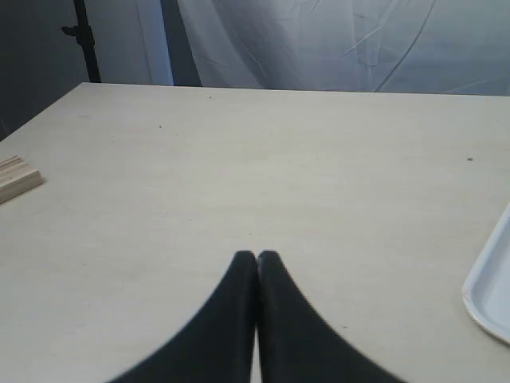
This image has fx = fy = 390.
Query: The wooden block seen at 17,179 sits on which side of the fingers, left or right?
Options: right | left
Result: left
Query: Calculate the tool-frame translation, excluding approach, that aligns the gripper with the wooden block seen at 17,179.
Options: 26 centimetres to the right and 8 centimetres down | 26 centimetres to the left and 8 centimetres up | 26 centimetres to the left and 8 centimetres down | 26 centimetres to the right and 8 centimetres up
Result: 26 centimetres to the left and 8 centimetres down
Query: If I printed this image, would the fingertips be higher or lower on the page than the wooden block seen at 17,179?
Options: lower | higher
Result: lower
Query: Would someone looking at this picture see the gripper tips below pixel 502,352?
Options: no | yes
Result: no
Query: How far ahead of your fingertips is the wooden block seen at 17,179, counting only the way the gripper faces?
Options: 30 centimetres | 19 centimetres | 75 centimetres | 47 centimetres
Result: 30 centimetres
